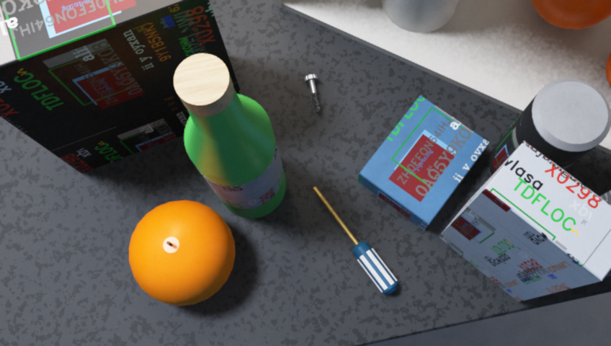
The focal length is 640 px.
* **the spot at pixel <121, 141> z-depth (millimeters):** 544
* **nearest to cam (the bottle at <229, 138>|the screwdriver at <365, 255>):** bottle
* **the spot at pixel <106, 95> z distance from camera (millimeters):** 461
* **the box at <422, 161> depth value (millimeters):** 539
